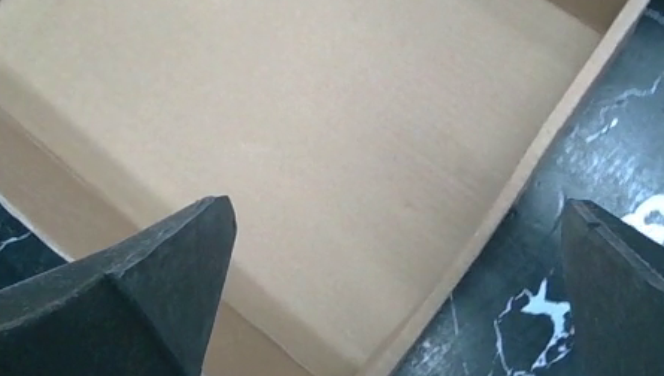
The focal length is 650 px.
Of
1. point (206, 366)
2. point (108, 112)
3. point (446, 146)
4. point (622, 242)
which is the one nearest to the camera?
point (622, 242)

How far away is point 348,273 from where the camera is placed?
26.6 centimetres

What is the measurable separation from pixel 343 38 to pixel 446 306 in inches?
4.64

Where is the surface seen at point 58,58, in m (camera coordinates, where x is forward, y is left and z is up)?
(0.314, 0.125, 0.060)

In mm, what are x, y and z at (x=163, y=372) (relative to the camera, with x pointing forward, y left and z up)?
(120, 28, -32)

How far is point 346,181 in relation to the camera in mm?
268

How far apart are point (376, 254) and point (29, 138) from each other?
0.171 metres

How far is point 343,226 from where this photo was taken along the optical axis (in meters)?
0.268

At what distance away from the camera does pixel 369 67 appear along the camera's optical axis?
0.875 ft

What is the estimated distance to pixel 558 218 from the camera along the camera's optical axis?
9.55 inches

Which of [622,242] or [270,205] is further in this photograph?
[270,205]

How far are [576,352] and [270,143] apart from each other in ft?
0.487

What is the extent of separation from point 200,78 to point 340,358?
133 mm

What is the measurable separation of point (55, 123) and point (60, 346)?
248 mm

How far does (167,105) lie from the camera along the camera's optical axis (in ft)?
0.967

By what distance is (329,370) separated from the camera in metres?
0.268

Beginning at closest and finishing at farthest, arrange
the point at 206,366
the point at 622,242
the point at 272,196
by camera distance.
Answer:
the point at 622,242 < the point at 206,366 < the point at 272,196

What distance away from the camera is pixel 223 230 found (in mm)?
152

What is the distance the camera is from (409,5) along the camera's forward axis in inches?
10.34

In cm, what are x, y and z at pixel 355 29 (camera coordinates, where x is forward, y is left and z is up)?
(26.9, -1.0, 6.7)

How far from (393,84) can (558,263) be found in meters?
0.097

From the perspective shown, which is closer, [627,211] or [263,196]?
[627,211]

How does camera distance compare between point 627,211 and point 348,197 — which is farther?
point 348,197
